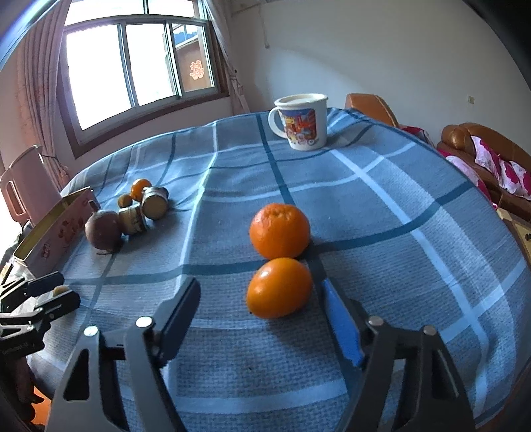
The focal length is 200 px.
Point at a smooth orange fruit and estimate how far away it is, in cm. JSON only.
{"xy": [279, 290], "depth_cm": 10.5}
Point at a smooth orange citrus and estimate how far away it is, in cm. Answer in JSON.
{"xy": [141, 183], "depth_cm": 27.3}
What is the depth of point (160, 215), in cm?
23.0
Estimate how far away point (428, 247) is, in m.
0.13
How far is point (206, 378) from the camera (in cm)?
9.1
